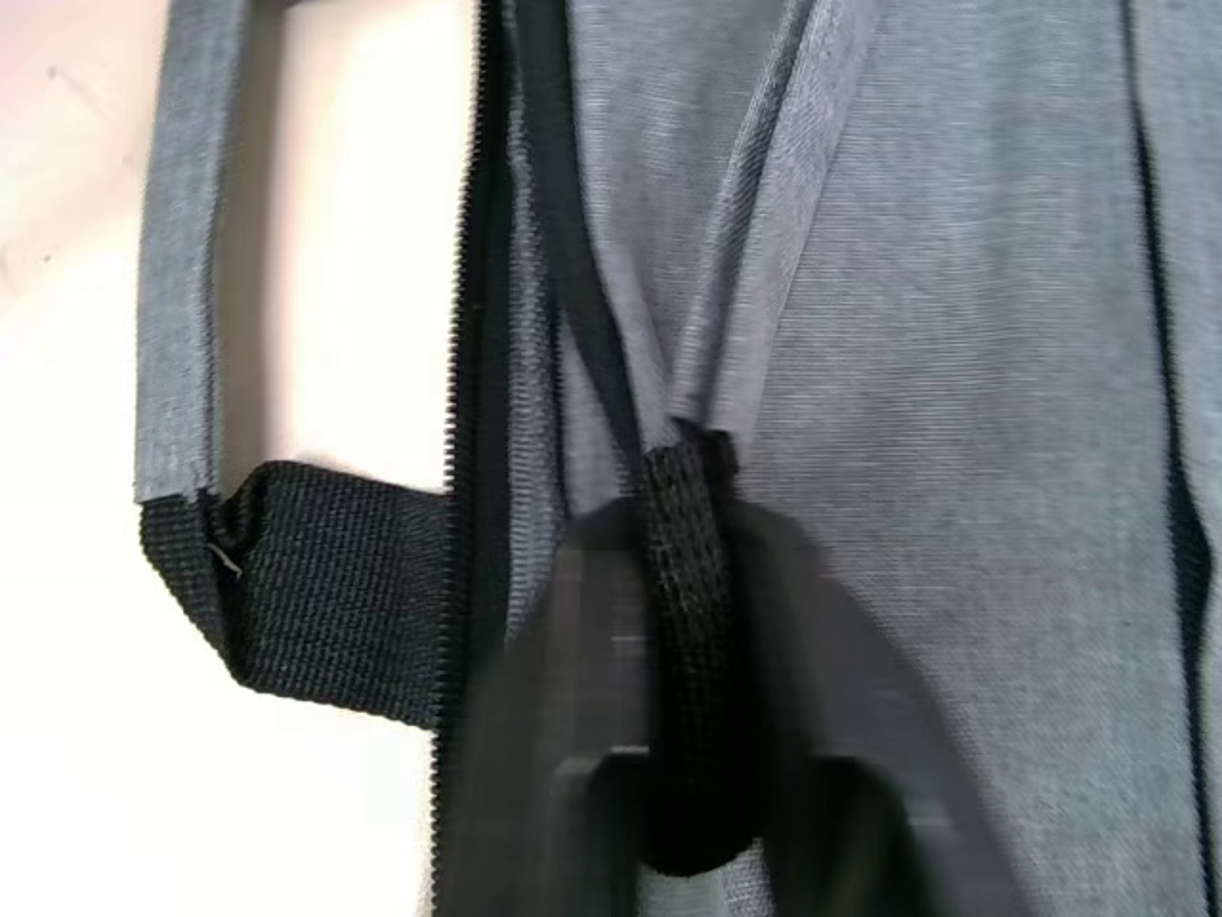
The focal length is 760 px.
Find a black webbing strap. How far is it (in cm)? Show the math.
Pixel: (308, 577)
Edges: (270, 693), (319, 469)
Size in the image = sqrt((319 - 270)^2 + (693 - 469)^2) = 229 px
Actual size: about 3.6 cm
Depth = focal length * actual size / size in the image = 760 * 3.6 / 229 = 11.9 cm
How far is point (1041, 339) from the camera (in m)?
0.121
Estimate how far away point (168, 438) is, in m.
0.119
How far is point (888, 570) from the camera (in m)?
0.113
